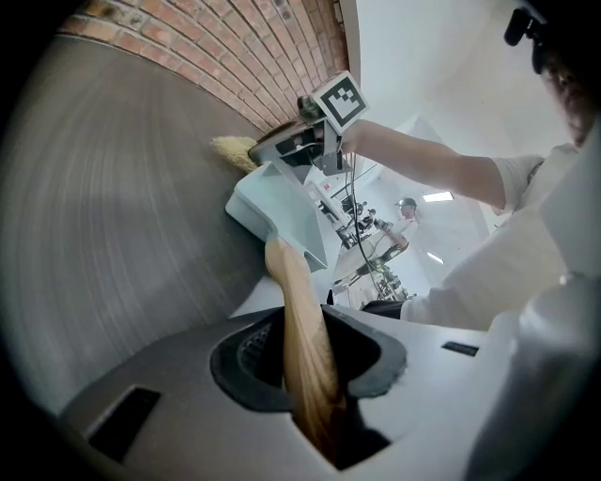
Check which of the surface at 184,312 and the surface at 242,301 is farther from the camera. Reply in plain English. The surface at 242,301.
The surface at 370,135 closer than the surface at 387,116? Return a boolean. true
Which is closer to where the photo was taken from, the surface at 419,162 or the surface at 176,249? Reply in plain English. Closer: the surface at 176,249
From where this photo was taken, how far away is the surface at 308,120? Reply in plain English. About 167 millimeters.
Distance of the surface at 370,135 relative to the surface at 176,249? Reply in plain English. Approximately 298 millimeters.
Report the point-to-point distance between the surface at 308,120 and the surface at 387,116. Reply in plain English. They're about 1453 millimeters apart.
